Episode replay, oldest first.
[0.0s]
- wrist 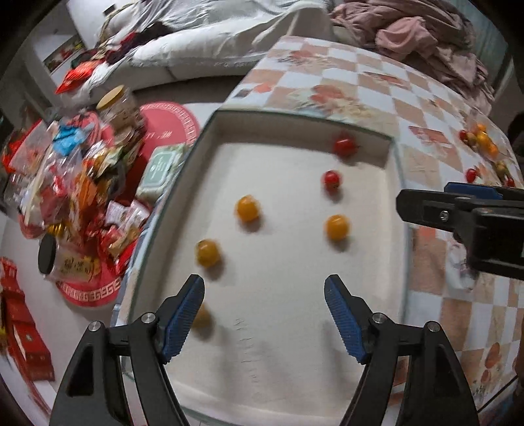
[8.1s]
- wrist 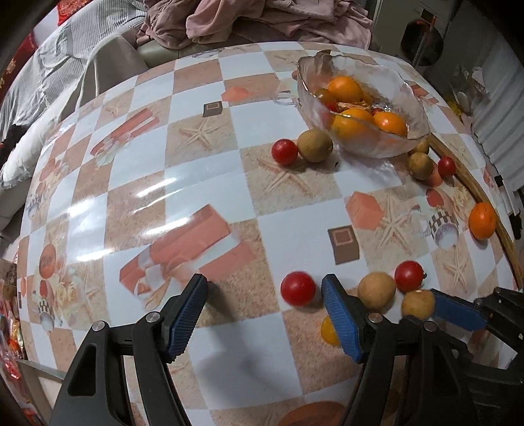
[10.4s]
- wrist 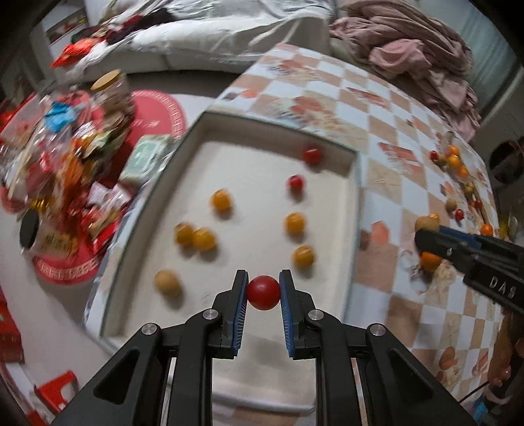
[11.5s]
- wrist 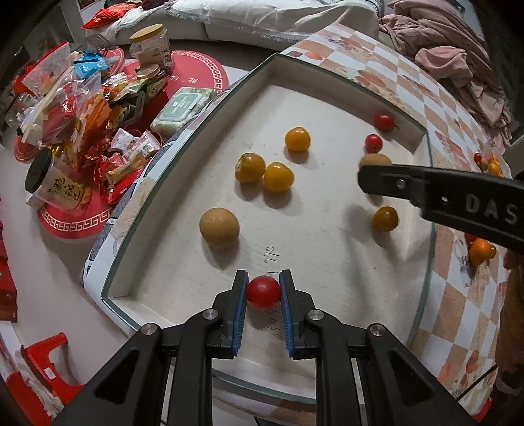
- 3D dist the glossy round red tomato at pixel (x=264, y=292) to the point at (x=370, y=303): 9.4 centimeters
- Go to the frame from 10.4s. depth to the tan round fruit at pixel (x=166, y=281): 15.9 centimeters
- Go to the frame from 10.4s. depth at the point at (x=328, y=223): 22.1 centimeters
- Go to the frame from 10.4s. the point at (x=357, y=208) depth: 19.7 centimeters
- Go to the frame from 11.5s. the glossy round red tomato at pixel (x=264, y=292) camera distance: 10.7 centimeters
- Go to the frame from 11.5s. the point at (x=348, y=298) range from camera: 13.7 centimeters
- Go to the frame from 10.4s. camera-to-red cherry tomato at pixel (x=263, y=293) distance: 10.8 centimeters
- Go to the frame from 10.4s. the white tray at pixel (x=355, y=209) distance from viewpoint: 20.0 centimeters
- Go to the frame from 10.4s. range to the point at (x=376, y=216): 23.4 centimeters
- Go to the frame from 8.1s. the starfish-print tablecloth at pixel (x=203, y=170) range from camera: 15.2 centimeters
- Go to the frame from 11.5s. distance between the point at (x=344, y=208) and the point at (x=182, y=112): 36.9 centimeters
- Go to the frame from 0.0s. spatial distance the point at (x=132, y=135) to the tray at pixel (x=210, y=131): 45.7 centimeters
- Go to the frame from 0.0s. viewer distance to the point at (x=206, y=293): 16.0 centimeters
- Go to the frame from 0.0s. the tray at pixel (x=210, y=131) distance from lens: 20.7 centimeters
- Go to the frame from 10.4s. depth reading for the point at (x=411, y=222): 23.7 centimeters
